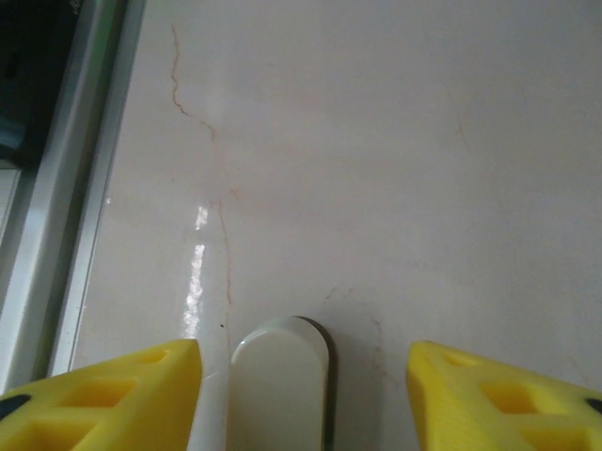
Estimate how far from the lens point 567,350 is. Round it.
11 centimeters

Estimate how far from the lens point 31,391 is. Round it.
7 centimeters

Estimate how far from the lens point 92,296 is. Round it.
13 centimeters

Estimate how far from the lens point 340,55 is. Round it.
15 centimeters

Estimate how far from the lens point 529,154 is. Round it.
13 centimeters

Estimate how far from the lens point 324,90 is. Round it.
15 centimeters

